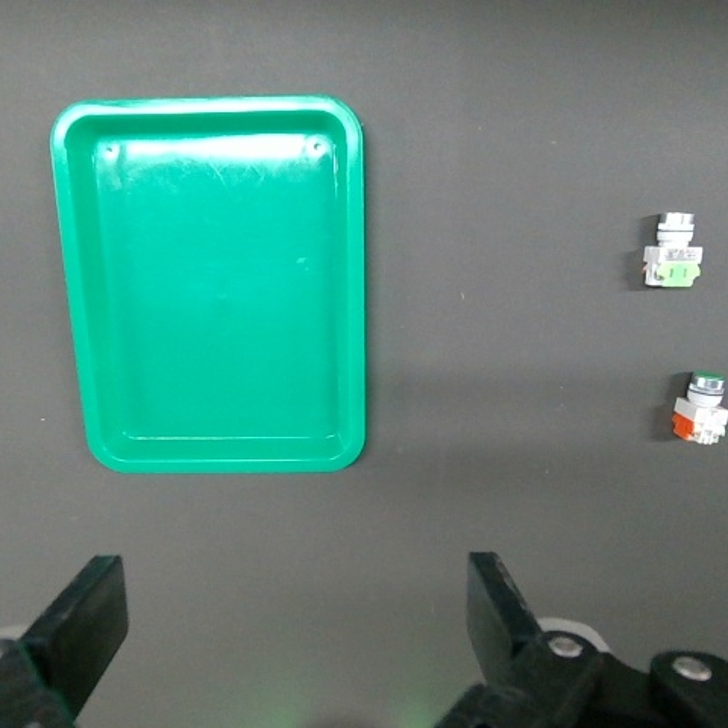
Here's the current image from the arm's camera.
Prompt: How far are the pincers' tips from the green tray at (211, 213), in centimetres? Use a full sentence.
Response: The distance separating the green tray at (211, 213) from the fingertips is 43.5 centimetres.

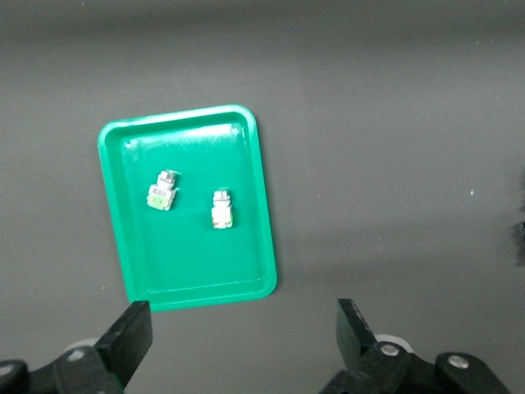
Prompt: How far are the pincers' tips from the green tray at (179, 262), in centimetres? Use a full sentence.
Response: The distance separating the green tray at (179, 262) from the fingertips is 44.3 centimetres.

